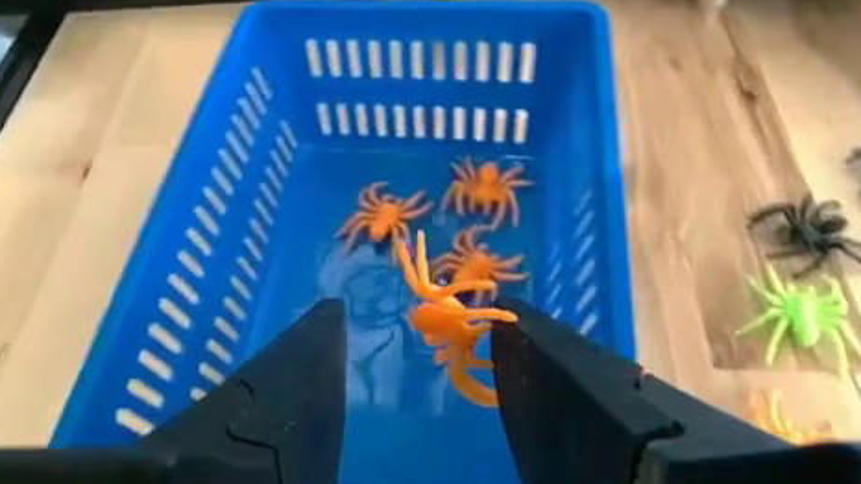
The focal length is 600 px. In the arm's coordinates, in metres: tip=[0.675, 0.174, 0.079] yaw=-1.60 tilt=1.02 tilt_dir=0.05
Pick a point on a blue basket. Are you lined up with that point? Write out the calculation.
Blue basket: pixel (211, 239)
Where the gripper would land if lowered vertically: (445, 443)
Offset right in the picture ≈ -0.060 m
Offset up in the picture ≈ 0.048 m
Picture right, in the arm's axes = (cos(yaw), sin(yaw)) = (cos(-1.60), sin(-1.60)) = (-0.029, -1.000)
Picture up, in the arm's axes = (-sin(yaw), cos(yaw)) = (1.000, -0.029)
Move = offset right × picture right + offset up × picture up = -0.060 × (-0.029, -1.000) + 0.048 × (1.000, -0.029) = (0.050, 0.059) m
Target = tip + move = (0.675, 0.174) + (0.050, 0.059) = (0.725, 0.233) m
Length of the move = √(0.050² + 0.059²) = 0.077 m
Lined up (within 0.02 m)? 0.077 ≥ 0.02, so no
